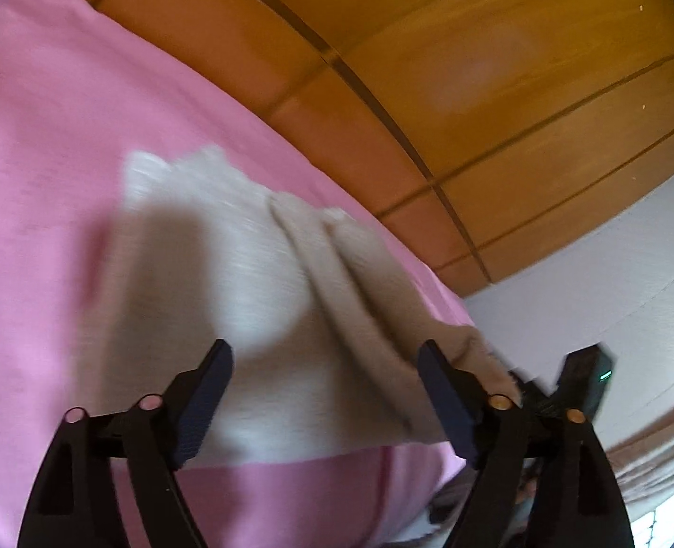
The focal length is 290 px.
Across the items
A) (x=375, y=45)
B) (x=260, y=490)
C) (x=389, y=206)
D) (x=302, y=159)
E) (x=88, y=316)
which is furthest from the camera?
(x=389, y=206)

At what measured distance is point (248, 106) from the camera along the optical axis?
0.420 meters

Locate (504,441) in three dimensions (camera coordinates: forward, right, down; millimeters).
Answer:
(59, 45, 45)

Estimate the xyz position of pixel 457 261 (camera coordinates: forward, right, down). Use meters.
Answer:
(0.966, 0.426, -0.042)

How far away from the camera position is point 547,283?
1.027 metres

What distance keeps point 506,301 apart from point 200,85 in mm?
1309

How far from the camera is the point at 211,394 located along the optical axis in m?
0.090

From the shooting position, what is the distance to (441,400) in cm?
9.1

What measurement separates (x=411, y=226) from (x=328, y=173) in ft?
0.988

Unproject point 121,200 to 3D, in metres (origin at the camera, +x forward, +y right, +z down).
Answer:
(0.159, -0.152, -0.051)

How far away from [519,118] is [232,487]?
2.514ft

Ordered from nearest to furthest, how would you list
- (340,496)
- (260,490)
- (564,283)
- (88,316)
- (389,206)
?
(88,316)
(260,490)
(340,496)
(389,206)
(564,283)

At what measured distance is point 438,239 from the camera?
2.747ft

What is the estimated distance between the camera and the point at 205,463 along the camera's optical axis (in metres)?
0.124

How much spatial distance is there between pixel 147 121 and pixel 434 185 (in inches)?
24.34

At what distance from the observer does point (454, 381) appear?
0.088 meters

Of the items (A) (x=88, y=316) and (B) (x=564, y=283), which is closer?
(A) (x=88, y=316)

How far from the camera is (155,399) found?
0.071 meters

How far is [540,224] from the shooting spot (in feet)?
2.788

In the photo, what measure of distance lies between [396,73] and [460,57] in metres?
0.130

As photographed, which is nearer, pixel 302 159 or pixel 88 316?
pixel 88 316

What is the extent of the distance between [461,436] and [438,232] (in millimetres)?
802

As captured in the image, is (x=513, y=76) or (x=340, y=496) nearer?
(x=340, y=496)
